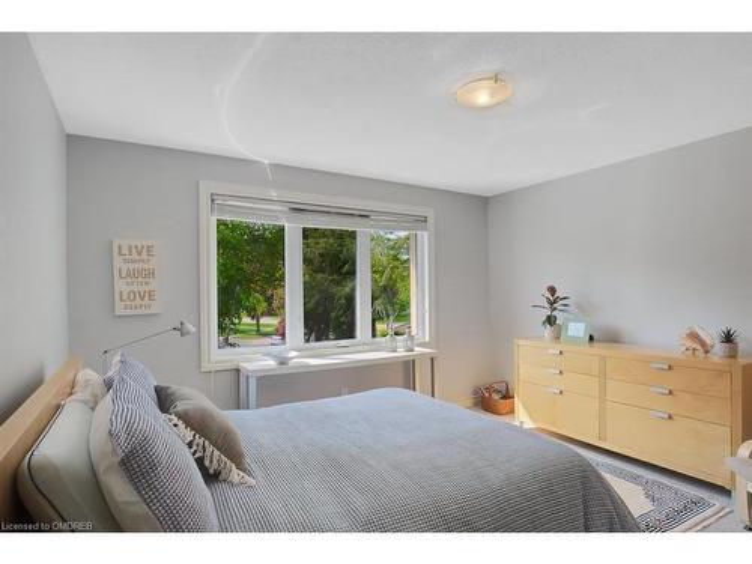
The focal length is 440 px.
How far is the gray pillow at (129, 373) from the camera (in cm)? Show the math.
Opposite edges: (104, 378), (157, 395)
Actual size ≈ 21.5 cm
Size in the image = √((157 − 104)² + (395 − 378)²) = 56 px
Depth = focal length × actual size / size in the image = 440 × 21.5 / 56 = 168.9 cm
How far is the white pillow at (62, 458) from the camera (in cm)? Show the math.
Opposite edges: (66, 401), (96, 531)
Actual size ≈ 29.0 cm
Size in the image = √((96 − 66)² + (531 − 401)²) = 133 px
Depth = focal length × actual size / size in the image = 440 × 29.0 / 133 = 95.9 cm
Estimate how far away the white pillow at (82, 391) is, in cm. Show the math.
Opposite edges: (93, 370), (80, 402)
Actual size ≈ 13.3 cm
Size in the image = √((93 − 80)² + (402 − 370)²) = 35 px
Depth = focal length × actual size / size in the image = 440 × 13.3 / 35 = 167.2 cm
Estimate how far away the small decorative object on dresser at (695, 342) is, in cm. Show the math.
Opposite edges: (680, 342), (714, 342)
Actual size ≈ 21.8 cm
Size in the image = 714 − 680 = 34 px
Depth = focal length × actual size / size in the image = 440 × 21.8 / 34 = 282.1 cm
